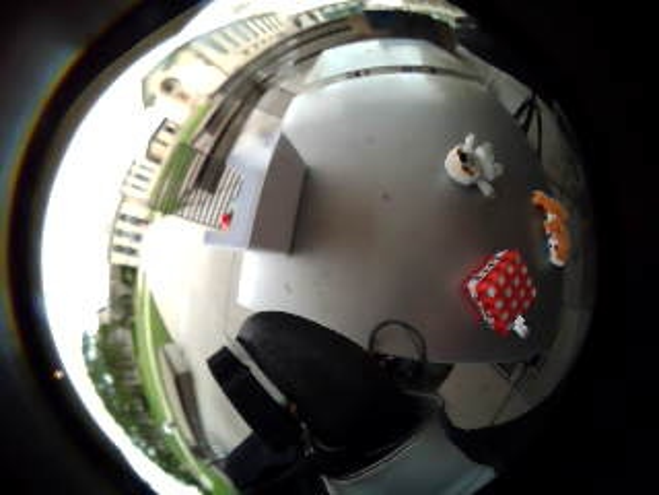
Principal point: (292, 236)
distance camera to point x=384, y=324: 27.8 centimetres
